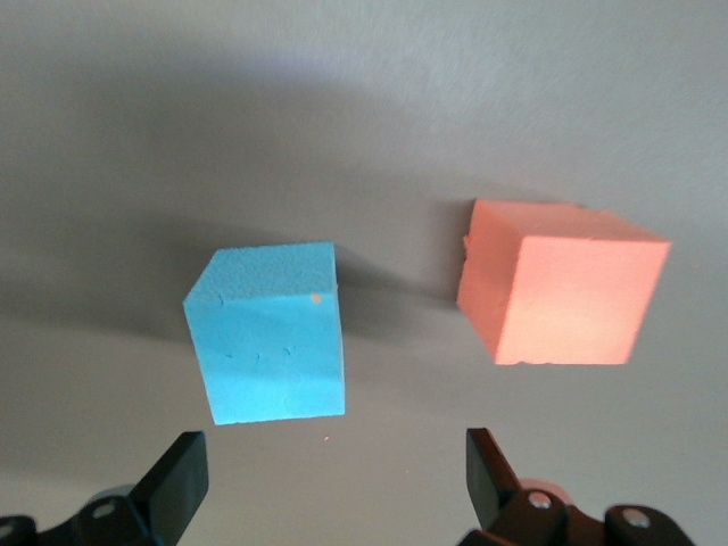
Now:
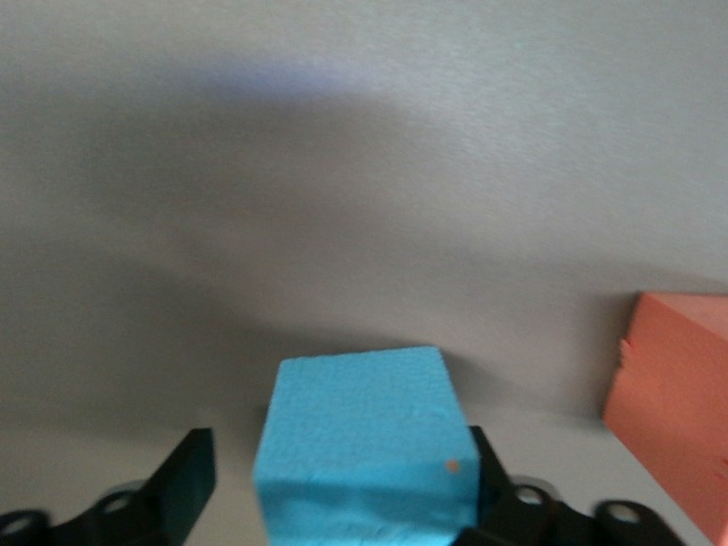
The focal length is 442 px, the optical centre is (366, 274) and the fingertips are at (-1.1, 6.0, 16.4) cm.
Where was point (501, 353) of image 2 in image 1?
[378, 247]
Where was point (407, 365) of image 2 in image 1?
[307, 251]
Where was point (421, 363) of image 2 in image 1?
[317, 250]
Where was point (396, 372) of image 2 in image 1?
[297, 254]
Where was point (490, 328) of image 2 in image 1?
[370, 228]
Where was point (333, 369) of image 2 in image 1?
[253, 253]
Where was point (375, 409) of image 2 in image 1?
[275, 273]
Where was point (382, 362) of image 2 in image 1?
[290, 250]
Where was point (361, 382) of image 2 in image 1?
[270, 260]
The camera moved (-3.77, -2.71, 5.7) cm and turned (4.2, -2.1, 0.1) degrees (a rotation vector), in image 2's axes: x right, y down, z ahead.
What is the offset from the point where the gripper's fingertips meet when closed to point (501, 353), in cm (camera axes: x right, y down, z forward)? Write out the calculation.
Same point in image 1: (378, 247)
Lens distortion: small
Without the rotation = (378, 247) rotated by (-4.2, 2.1, -0.1) degrees = (394, 279)
Shift in x = 394 - 501 = -107 px
Pixels from centre = 394 - 366 = 28 px
Depth = (focal length × move right - pixels from centre × move ahead) / shift = (442 × (-3.77) - 28 × 5.7) / (-107) = (-1666.34 - 159.6) / (-107) = -1825.94 / (-107) = 17.1 cm
Right of the camera = (x - centre x) × depth / focal length = (501 - 366) × 17.1 / 442 = 5.2 cm
Down from the camera = (y - centre y) × depth / focal length = (353 - 274) × 17.1 / 442 = 3.1 cm
From the fingertips = (right, down, depth) - fingertips = (5.2, 3.1, 17.1) - (-1.1, 6.0, 16.4) = (6.3, -2.9, 0.7) cm
If I closed now, would that point be between the fingertips? no
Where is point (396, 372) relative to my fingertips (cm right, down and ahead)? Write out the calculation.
Same point in image 1: (297, 254)
Lens distortion: small
Without the rotation = (297, 254) rotated by (-4.2, 2.1, -0.1) degrees = (314, 287)
Shift in y = 287 - 372 = -85 px
Pixels from centre = 287 - 274 = 13 px
Depth = (focal length × move down - pixels from centre × move ahead) / shift = (442 × (-2.71) - 13 × 5.7) / (-85) = (-1197.82 - 74.1) / (-85) = -1271.92 / (-85) = 15.0 cm
Right of the camera = (x - centre x) × depth / focal length = (396 - 366) × 15.0 / 442 = 1.0 cm
Down from the camera = (y - centre y) × depth / focal length = (372 - 274) × 15.0 / 442 = 3.3 cm
From the fingertips = (right, down, depth) - fingertips = (1.0, 3.3, 15.0) - (-1.1, 6.0, 16.4) = (2.1, -2.7, -1.4) cm
If I closed now, would that point be between the fingertips? no
